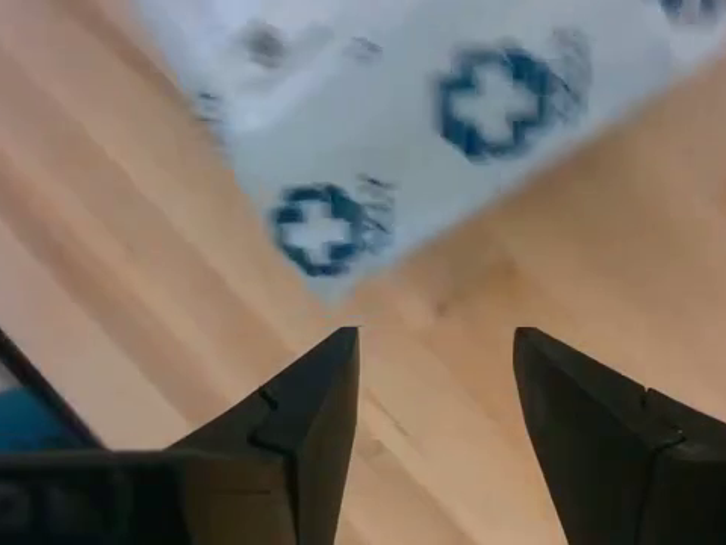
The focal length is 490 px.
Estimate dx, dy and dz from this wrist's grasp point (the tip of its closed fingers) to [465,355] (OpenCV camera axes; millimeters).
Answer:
(17, 10, 60)

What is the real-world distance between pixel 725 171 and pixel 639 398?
8.8cm

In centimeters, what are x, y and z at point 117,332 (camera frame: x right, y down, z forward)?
(-11.7, 2.9, 24.5)

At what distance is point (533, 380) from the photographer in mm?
92

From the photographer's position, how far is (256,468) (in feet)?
0.162

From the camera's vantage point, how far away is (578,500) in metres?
0.076

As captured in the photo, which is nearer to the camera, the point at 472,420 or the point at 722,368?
the point at 722,368

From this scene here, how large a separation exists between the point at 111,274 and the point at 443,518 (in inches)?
7.17

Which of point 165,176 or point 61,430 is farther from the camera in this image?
point 61,430

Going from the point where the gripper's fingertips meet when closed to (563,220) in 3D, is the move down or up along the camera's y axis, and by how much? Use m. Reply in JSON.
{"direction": "up", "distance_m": 0.034}

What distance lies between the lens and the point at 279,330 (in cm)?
20.2

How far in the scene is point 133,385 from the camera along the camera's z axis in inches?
9.87

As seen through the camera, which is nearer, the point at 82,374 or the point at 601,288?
the point at 601,288

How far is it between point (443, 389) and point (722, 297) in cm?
9.2

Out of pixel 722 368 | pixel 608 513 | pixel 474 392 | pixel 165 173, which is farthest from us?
pixel 165 173

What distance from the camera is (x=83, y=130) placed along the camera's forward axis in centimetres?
21.9

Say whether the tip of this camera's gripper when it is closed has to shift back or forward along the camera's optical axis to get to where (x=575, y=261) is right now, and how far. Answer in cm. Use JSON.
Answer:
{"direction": "forward", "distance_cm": 3.6}

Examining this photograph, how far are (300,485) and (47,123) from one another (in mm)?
229

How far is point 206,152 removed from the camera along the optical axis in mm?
193

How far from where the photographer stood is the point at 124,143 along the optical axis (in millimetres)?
211

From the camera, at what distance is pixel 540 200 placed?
0.143 metres

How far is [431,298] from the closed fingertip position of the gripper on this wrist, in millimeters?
61

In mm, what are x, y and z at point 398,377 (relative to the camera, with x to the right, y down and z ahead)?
(14, 39, 182)

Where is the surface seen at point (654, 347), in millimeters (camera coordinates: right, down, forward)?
(87, 22, 140)

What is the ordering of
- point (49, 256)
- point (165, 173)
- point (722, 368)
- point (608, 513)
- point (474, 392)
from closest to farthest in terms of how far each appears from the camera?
point (608, 513) < point (722, 368) < point (474, 392) < point (165, 173) < point (49, 256)

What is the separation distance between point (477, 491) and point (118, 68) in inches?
8.47

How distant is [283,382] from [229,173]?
131mm
